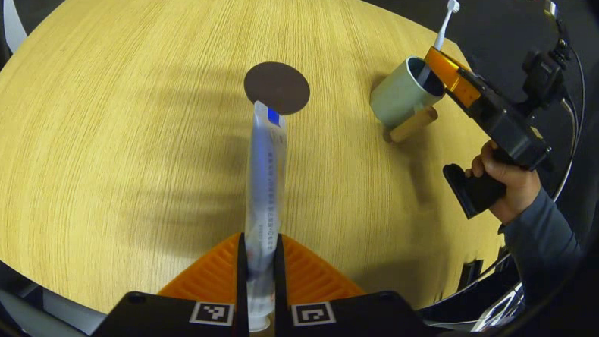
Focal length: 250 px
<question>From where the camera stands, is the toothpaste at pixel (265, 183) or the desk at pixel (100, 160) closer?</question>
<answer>The toothpaste.</answer>
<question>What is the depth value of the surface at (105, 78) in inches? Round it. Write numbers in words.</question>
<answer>Nine inches.</answer>
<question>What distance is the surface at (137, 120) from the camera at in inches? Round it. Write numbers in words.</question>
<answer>Nine inches.</answer>
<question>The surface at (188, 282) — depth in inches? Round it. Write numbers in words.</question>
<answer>Four inches.</answer>
